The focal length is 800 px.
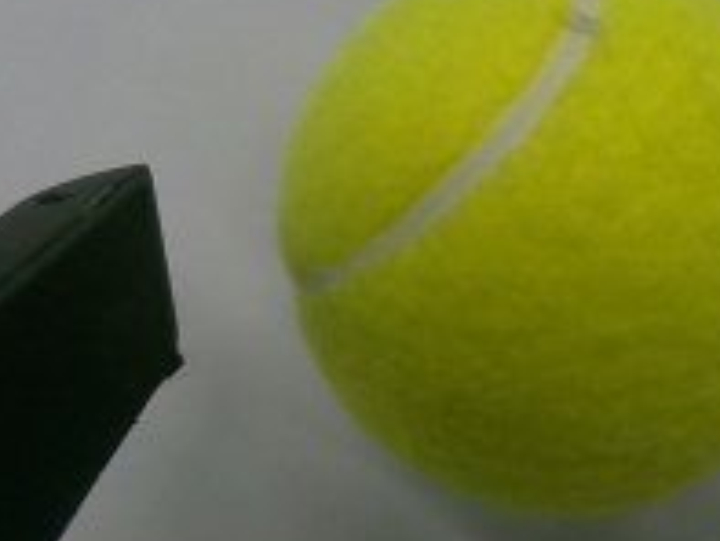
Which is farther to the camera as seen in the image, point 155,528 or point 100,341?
point 155,528

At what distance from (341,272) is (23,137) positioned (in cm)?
10.0

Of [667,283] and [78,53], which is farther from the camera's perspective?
[78,53]

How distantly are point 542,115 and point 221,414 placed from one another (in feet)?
0.286

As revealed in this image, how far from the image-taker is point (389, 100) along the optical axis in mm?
76

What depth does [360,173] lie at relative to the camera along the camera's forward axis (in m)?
0.077

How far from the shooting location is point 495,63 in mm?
71

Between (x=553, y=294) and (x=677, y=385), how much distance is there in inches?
0.58

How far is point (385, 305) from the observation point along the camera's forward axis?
0.250 ft

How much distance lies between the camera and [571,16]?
0.071 m

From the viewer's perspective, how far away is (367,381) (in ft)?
0.267

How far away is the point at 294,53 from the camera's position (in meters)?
0.148

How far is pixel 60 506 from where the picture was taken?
0.249ft

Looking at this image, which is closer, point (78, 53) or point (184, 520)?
point (184, 520)

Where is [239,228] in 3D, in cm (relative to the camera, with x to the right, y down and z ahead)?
(-2.0, -0.8, 14.3)

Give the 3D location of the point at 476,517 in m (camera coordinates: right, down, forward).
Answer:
(0.018, 0.038, 0.125)

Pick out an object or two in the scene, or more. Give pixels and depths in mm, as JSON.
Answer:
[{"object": "ball", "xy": [564, 224], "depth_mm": 67}]

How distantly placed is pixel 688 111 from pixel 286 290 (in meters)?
0.085
